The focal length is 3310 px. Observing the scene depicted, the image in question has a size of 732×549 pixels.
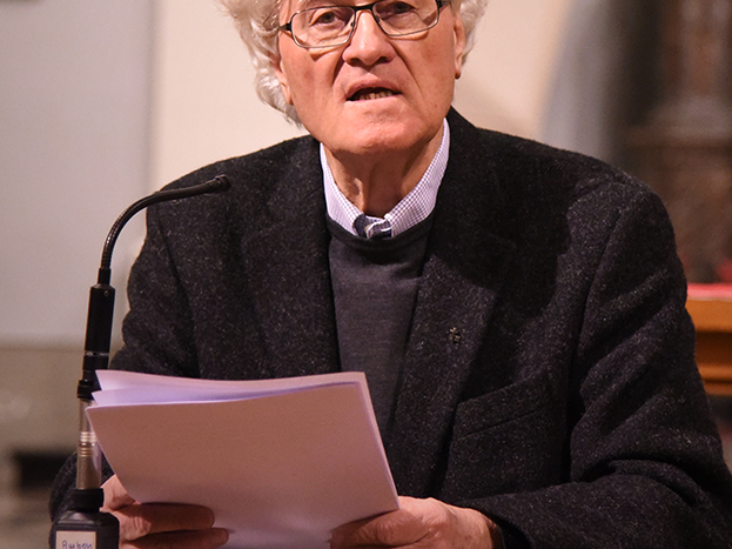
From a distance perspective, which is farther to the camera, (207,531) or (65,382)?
(65,382)

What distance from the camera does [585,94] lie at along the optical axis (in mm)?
18732

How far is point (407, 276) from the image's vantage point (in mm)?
4551

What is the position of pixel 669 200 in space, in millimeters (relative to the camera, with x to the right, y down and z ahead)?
(1684, -411, 18370)

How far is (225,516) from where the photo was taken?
347cm

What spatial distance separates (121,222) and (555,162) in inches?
50.3

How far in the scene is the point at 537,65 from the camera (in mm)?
17863

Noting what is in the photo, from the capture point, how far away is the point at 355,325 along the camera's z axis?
177 inches

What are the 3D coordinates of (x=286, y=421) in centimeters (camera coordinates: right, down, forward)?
(-8, 14, 314)

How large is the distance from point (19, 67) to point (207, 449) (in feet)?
48.5

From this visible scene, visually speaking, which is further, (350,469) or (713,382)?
(713,382)

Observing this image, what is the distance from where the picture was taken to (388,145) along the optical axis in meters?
4.39

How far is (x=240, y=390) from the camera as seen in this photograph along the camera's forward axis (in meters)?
3.15

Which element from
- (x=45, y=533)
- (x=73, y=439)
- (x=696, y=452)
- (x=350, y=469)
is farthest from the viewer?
(x=73, y=439)

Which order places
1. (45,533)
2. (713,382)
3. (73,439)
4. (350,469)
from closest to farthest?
(350,469)
(713,382)
(45,533)
(73,439)

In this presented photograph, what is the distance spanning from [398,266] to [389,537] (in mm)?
1222

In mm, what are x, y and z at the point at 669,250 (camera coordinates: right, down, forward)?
(409, -32, 4457)

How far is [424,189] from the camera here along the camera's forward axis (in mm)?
4600

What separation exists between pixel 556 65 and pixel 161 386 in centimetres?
1498

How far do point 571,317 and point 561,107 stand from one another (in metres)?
14.0

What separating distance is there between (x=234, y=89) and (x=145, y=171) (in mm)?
1046

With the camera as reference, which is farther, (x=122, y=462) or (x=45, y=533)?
(x=45, y=533)

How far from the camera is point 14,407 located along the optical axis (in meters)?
17.5
